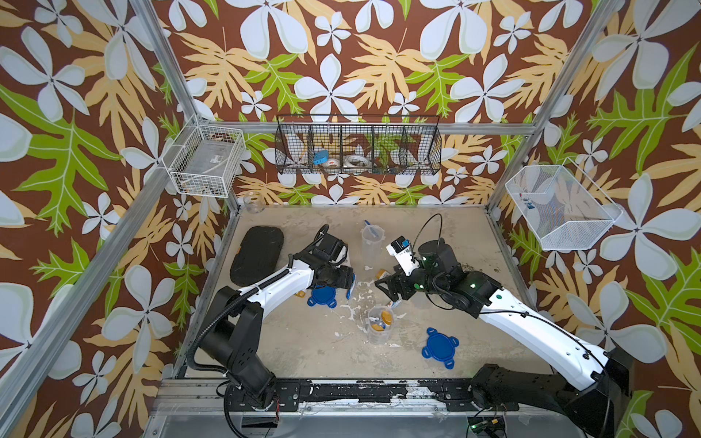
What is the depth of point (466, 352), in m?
0.839
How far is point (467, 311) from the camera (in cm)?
53.0
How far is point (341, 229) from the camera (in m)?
1.153
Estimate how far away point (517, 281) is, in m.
1.019
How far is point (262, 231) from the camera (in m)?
1.060
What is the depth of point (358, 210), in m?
1.232
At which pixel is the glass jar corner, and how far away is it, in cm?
(255, 202), 124.7 cm
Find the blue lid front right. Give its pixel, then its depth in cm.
(441, 347), 84.0 cm
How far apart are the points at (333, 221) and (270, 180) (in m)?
0.328
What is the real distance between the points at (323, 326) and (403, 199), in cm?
68.4
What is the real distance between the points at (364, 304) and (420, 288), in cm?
34.5
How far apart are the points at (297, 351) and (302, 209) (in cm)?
62.0
